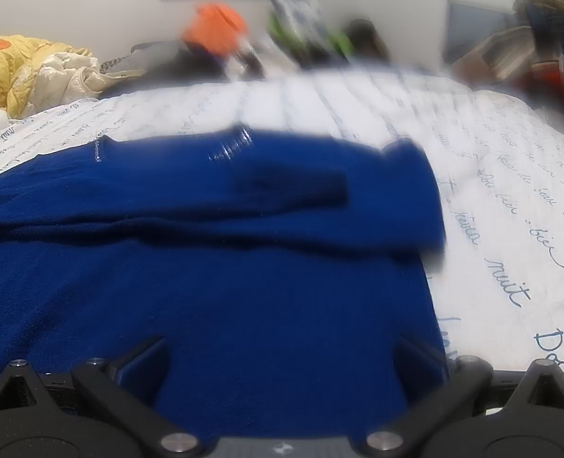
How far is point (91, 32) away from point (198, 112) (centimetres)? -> 181.5 centimetres
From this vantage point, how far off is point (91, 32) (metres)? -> 1.610 metres
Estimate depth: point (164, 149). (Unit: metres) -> 0.345 metres
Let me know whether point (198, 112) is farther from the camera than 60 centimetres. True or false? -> false
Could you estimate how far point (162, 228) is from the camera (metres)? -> 0.208 metres
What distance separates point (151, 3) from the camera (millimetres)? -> 1724 millimetres
